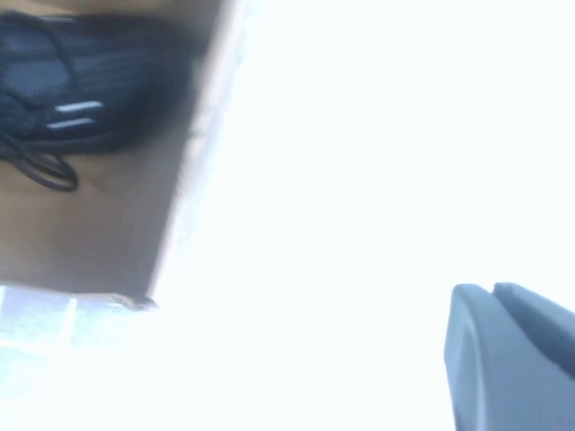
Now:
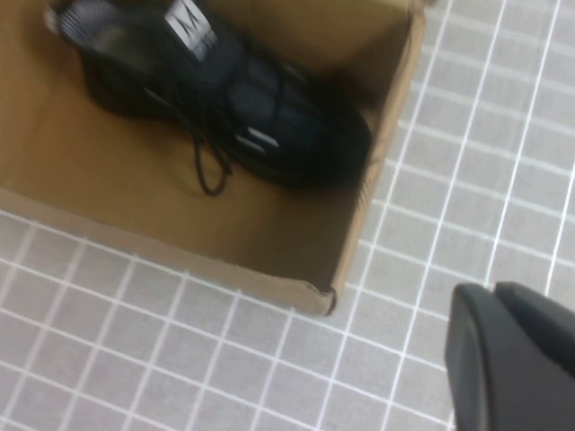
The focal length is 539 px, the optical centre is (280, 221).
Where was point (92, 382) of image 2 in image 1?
out of view
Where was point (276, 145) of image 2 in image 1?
[97, 105]
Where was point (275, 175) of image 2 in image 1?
[104, 146]
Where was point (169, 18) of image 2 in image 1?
out of view
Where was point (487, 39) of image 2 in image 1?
out of view
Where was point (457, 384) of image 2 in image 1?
on the gripper
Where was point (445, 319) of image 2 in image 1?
[318, 288]
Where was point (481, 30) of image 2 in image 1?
out of view
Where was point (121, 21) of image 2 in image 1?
out of view
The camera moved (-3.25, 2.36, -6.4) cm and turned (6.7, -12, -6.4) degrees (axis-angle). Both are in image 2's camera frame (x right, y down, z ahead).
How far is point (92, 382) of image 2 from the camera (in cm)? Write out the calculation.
Match in image 1: out of view, so can't triangulate
Estimated depth ≈ 44.4 cm
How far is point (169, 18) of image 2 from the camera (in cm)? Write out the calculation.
Match in image 1: out of view, so can't triangulate
Estimated depth ≈ 40.4 cm
